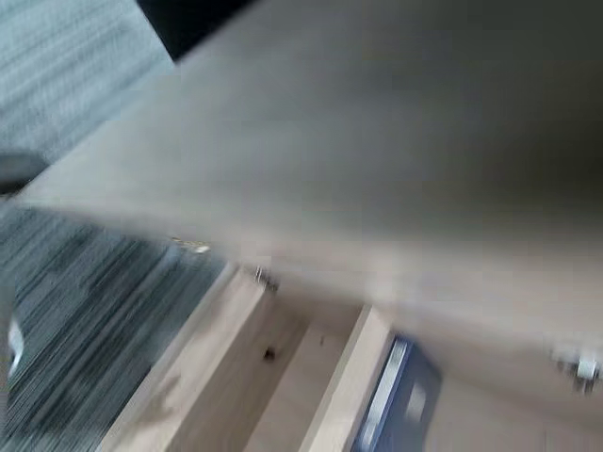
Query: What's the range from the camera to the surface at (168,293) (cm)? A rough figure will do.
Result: approximately 67cm
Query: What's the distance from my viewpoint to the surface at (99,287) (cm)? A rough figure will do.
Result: approximately 58cm
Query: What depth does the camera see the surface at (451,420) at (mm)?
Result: approximately 594mm
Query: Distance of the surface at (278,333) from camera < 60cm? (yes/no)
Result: no
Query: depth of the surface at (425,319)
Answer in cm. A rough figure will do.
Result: approximately 42cm
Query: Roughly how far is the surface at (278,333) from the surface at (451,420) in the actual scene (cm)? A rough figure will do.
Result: approximately 44cm
